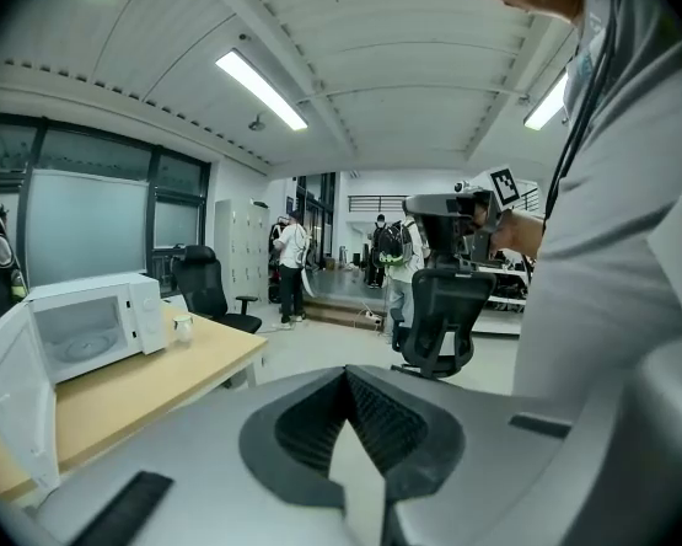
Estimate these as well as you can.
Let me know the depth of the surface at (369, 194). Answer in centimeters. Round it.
about 523 centimeters
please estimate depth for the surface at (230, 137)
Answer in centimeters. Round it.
about 239 centimeters
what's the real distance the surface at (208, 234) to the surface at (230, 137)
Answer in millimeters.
about 1680 millimeters
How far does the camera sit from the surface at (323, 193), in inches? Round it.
about 212 inches
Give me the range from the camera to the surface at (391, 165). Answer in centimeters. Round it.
about 291 centimeters
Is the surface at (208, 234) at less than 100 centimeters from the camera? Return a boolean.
false
